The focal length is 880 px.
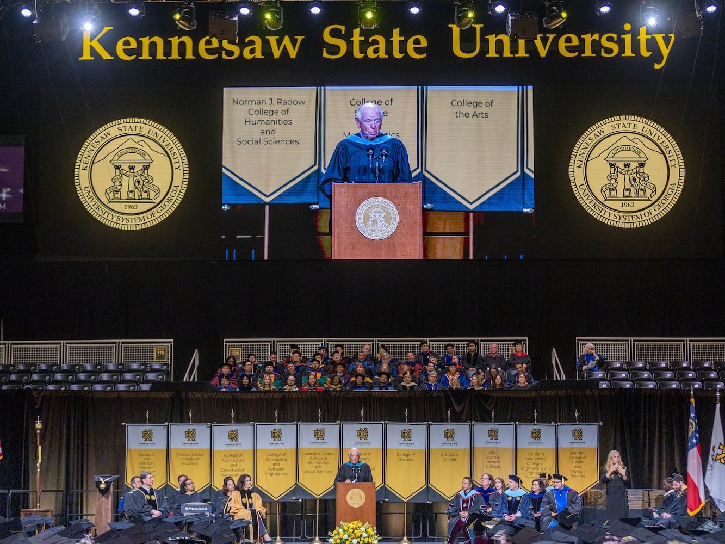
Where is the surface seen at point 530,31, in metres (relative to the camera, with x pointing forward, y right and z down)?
(17.20, 3.29, -4.71)

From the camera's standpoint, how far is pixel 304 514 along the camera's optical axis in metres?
16.0

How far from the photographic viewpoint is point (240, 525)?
13.0 m

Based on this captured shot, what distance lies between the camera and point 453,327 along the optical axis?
21077 millimetres

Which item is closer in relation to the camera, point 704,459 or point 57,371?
point 704,459

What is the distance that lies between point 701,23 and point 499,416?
8.61 m

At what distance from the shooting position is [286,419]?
16587 mm

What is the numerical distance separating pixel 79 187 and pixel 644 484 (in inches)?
566

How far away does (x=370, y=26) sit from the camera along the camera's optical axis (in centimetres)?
1820

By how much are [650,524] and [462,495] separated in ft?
10.5

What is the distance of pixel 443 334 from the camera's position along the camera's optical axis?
69.1 ft

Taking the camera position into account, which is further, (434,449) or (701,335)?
(701,335)

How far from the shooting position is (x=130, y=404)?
16618 mm

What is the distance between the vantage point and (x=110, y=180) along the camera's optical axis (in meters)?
21.5

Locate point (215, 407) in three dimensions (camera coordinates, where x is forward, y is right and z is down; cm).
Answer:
(1664, -276, 255)

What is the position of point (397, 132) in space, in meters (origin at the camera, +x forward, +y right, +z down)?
(20.97, 0.84, -3.32)

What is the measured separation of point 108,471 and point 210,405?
225cm

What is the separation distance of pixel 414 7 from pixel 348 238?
5.19 metres

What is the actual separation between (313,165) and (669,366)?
943 cm

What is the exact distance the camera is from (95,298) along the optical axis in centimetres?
2140
